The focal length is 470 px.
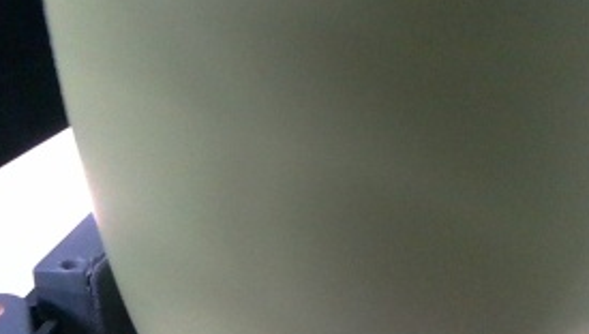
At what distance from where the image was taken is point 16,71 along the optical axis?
1219 millimetres

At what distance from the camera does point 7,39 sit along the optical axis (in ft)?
3.85

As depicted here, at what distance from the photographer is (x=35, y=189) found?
0.47 m

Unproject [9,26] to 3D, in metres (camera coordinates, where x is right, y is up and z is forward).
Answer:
(-0.715, 0.352, 1.174)

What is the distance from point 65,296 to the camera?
0.07 metres

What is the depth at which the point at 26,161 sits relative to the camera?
1.666ft

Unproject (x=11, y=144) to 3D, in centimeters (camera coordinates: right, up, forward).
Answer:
(-76.1, 6.0, 125.3)

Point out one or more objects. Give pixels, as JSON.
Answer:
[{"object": "pale green bottle", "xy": [382, 155]}]

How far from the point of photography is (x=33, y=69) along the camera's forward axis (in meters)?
1.27

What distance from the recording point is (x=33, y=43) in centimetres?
124.6

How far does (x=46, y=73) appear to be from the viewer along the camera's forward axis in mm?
1312
